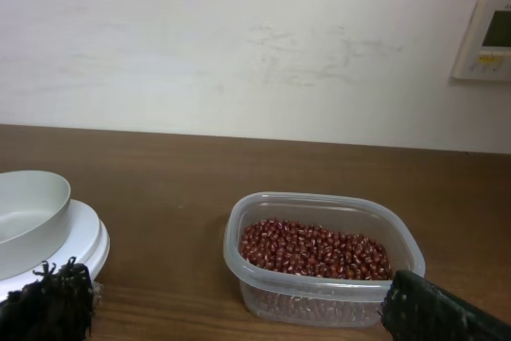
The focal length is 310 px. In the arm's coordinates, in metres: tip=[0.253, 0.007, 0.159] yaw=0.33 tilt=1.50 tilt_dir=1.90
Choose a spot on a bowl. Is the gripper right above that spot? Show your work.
Bowl: pixel (5, 222)
Going straight down, the gripper lands: below the picture
Error right in the picture: about -0.242 m
Error up in the picture: about 0.180 m
Picture right, in the arm's axes = (cos(yaw), sin(yaw)) = (cos(0.33), sin(0.33)) = (0.946, 0.324)
Picture up, in the arm's axes = (-sin(yaw), cos(yaw)) = (-0.324, 0.946)
Move = error right * picture right + error up * picture up = -0.242 * (0.946, 0.324) + 0.180 * (-0.324, 0.946) = (-0.287, 0.092) m
Goal = tip + move = (0.253, 0.007) + (-0.287, 0.092) = (-0.034, 0.099) m
Length of the move = sqrt((-0.287)^2 + 0.092^2) = 0.301 m
Lined up (within 0.02 m)? 0.301 >= 0.02, so no
